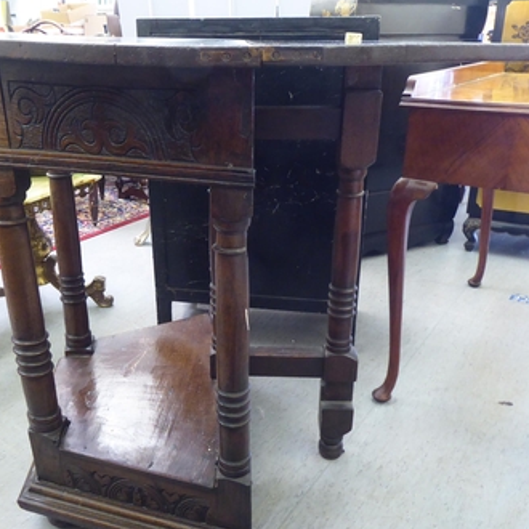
Q: For this image, determine the depth of the hinged table top at [225, 52]. Measure in metres. Just the number.
A: 1.04
Q: Need the baluster turned column at [348, 255]'s length. Measure in metres. Just the number.
A: 0.75
Q: Camera-to-baluster turned column at [348, 255] range (metres)? Just the number.
A: 1.59
Q: What's the straight distance from the hinged table top at [225, 52] over to the baluster turned column at [348, 255] (metres)? Just the number.
A: 0.64
